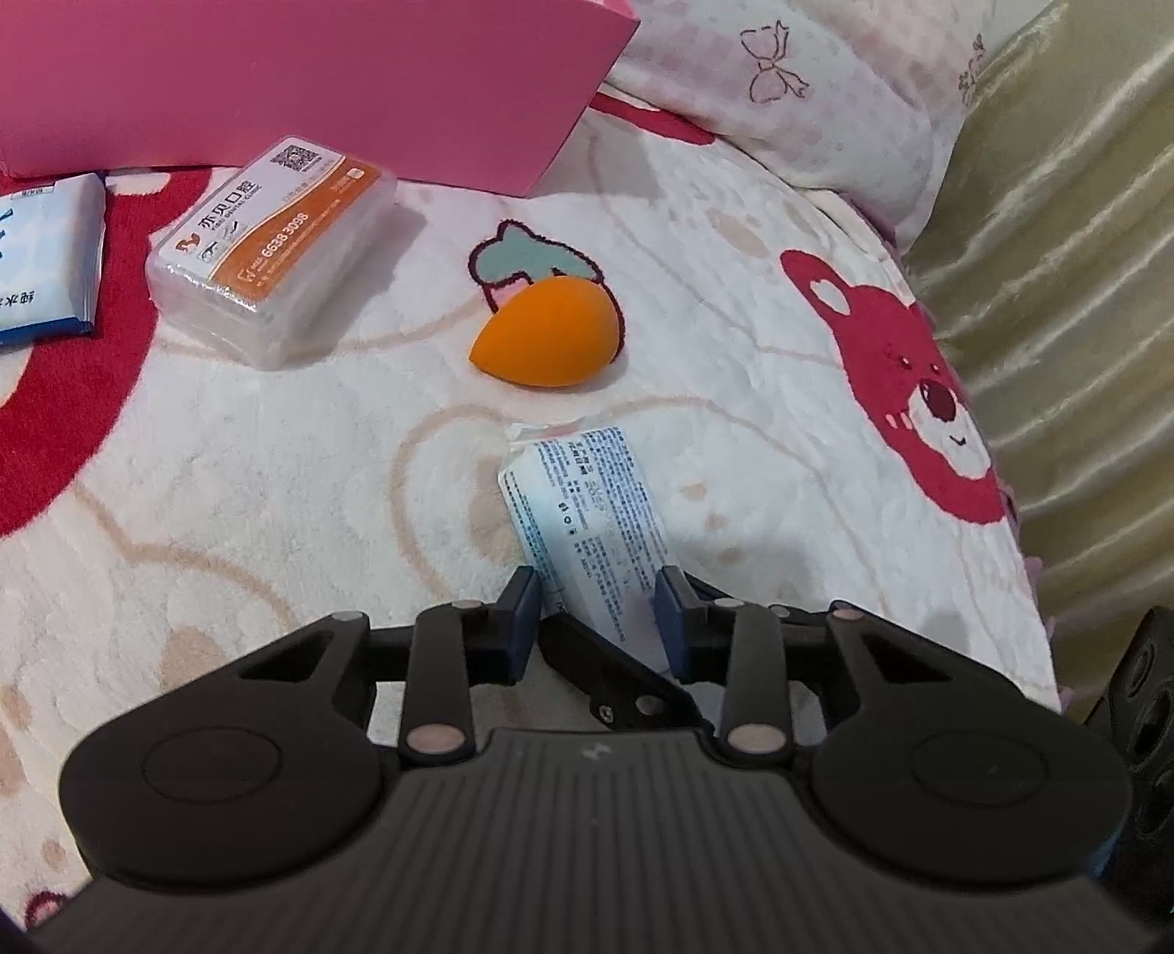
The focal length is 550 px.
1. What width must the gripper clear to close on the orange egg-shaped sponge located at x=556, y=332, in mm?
50
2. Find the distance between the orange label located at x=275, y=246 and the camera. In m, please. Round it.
0.15
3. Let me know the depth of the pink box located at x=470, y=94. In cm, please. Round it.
18
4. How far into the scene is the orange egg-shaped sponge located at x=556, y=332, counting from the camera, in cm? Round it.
18
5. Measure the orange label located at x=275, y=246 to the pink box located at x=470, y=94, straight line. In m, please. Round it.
0.10
